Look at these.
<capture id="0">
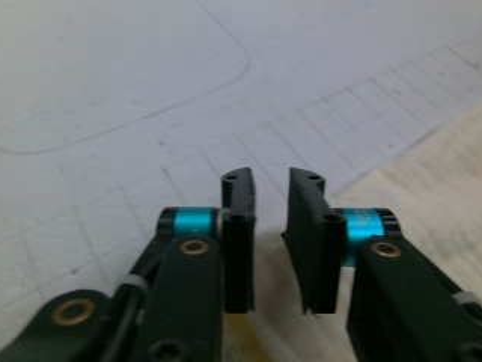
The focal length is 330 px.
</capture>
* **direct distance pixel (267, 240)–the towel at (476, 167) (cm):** 12.4
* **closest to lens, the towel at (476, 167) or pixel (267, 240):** pixel (267, 240)
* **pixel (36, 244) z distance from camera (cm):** 11.9
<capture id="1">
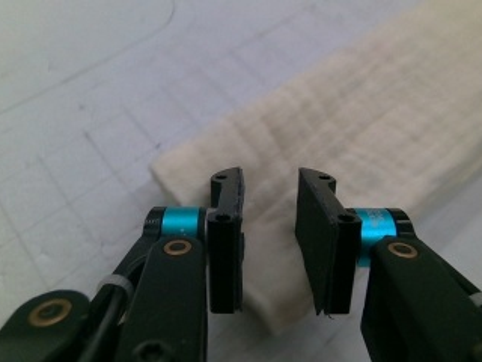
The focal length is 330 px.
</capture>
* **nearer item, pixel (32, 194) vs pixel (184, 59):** pixel (32, 194)
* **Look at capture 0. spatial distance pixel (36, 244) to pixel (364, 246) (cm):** 11.3
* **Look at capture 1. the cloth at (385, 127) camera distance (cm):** 13.4
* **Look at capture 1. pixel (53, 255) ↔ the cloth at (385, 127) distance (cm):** 13.4
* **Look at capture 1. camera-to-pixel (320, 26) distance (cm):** 17.7
